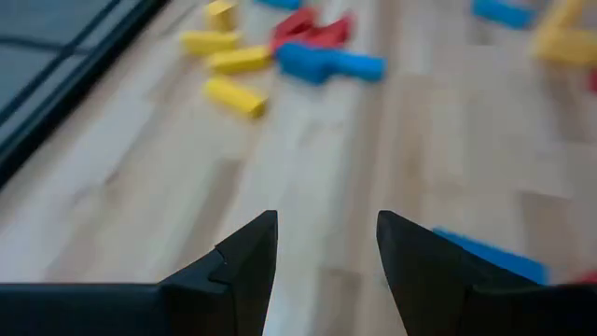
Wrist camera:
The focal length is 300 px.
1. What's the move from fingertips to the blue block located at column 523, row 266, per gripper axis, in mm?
167 millimetres to the right, then 97 millimetres down, then 102 millimetres forward
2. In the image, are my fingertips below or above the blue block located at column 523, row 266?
above
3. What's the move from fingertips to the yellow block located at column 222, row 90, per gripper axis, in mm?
102 millimetres to the left, then 24 millimetres up, then 262 millimetres forward
